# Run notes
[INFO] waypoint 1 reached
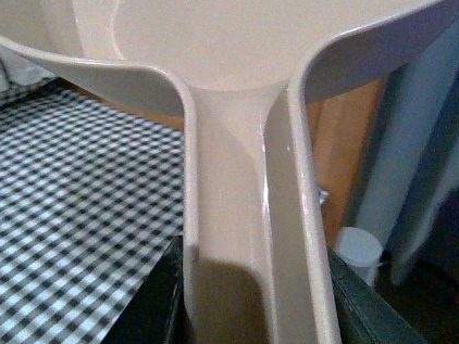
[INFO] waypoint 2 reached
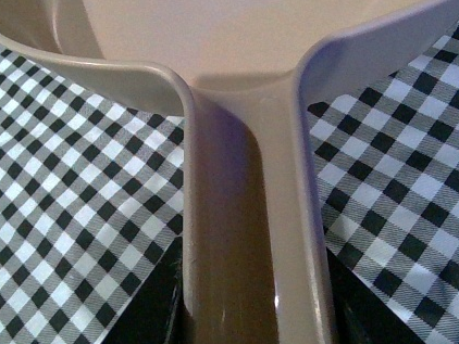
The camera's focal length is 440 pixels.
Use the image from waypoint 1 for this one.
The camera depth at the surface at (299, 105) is 96 mm.
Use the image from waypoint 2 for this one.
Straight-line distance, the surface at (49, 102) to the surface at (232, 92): 231 mm.
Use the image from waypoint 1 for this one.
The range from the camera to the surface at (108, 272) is 436 mm.
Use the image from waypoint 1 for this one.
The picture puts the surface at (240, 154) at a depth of 112 mm.
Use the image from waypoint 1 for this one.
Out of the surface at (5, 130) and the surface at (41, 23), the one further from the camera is the surface at (5, 130).
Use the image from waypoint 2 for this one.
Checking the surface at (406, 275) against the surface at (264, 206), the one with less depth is the surface at (264, 206).
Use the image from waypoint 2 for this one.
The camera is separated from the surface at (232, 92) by 110 mm.
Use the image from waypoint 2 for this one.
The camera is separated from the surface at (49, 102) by 300 mm.
